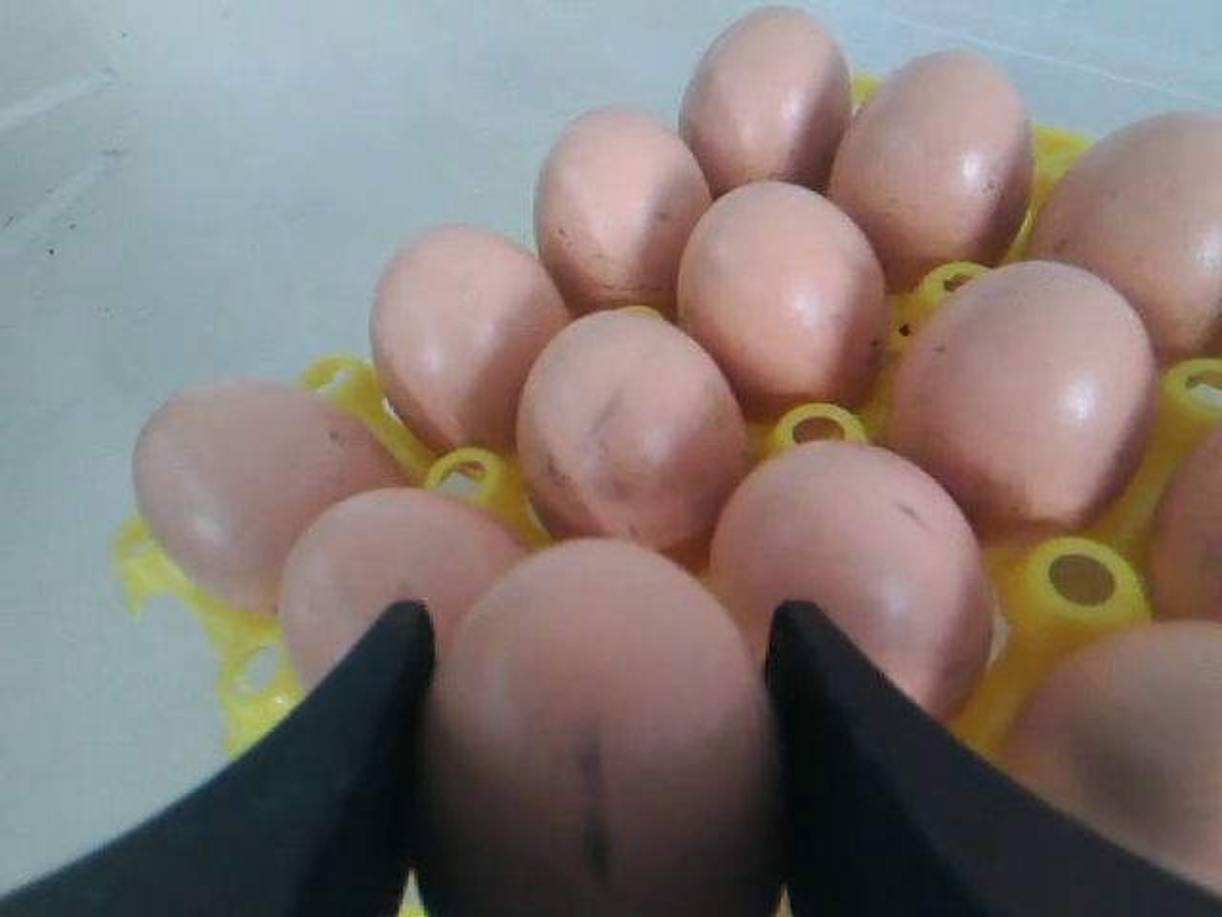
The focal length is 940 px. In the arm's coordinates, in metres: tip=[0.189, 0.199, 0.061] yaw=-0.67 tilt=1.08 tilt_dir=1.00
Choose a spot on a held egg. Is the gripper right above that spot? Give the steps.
Held egg: pixel (602, 767)
Going straight down, the gripper lands at: (604, 670)
Error right in the image ~ 0.004 m
Error up in the image ~ -0.023 m
Image right, in the arm's axes = (cos(yaw), sin(yaw)) = (cos(-0.67), sin(-0.67)) = (0.784, -0.621)
Image up, in the arm's axes = (-sin(yaw), cos(yaw)) = (0.621, 0.784)
Move = error right * image right + error up * image up = 0.004 * (0.784, -0.621) + (-0.023) * (0.621, 0.784) = (-0.011, -0.021) m
New position = tip + move = (0.189, 0.199) + (-0.011, -0.021) = (0.178, 0.178) m
Length of the move = sqrt((-0.011)**2 + (-0.021)**2) = 0.024 m
Lined up (within 0.02 m)? 0.024 >= 0.02, so no
